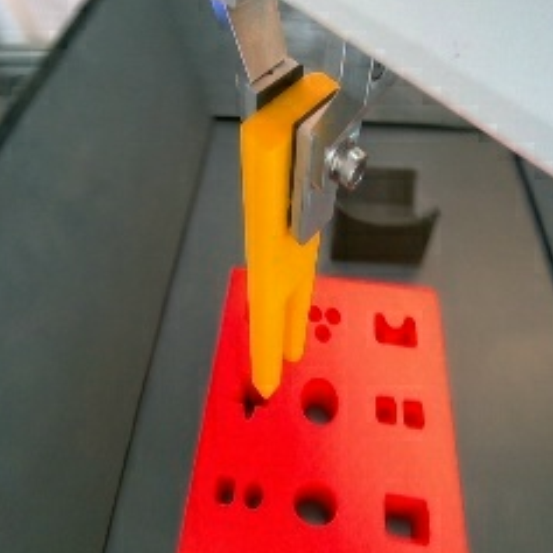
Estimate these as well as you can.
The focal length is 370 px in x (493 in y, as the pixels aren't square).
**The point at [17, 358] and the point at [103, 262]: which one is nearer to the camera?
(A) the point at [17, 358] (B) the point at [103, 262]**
A

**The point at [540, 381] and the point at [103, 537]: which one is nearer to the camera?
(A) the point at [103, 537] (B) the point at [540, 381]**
A

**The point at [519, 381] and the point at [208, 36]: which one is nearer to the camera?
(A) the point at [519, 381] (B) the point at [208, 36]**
A

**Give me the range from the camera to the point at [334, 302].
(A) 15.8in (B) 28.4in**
A

